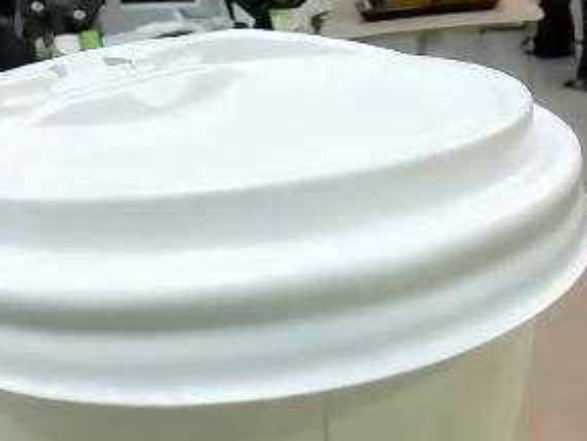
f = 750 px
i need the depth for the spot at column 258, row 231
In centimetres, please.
6.1cm
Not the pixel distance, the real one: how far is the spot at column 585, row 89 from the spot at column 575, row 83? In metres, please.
0.148m
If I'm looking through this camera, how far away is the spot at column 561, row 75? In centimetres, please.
446.8cm
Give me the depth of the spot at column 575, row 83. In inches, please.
167.1in
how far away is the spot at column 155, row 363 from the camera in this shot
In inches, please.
2.3in
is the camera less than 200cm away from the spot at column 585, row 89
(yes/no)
no
